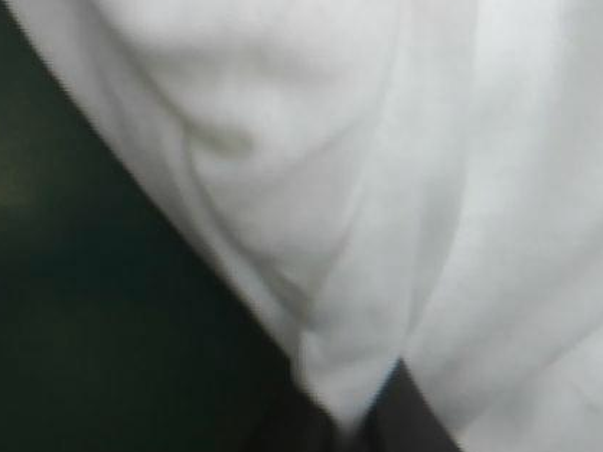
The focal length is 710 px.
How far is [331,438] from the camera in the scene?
9.5 cm

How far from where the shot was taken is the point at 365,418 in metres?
0.100

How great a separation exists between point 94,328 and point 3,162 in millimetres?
28

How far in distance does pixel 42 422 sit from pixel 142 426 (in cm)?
1.5

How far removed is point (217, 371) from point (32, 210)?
0.038m

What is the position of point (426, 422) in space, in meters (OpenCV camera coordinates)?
(0.016, 0.025, 0.092)

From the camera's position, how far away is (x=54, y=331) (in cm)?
11.3

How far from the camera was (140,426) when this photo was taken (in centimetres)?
12.0

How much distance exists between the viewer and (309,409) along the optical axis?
96 millimetres

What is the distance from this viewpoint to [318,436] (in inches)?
3.53

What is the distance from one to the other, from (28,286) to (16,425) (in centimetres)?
2.4

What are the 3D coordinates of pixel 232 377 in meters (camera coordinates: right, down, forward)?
(-0.011, 0.025, 0.118)

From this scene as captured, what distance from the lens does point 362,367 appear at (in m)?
0.103

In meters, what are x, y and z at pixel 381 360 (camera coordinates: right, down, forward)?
(0.012, 0.020, 0.105)

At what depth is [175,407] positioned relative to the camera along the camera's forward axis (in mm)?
119

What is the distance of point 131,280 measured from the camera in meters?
0.111

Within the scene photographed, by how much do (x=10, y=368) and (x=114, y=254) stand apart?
25 millimetres
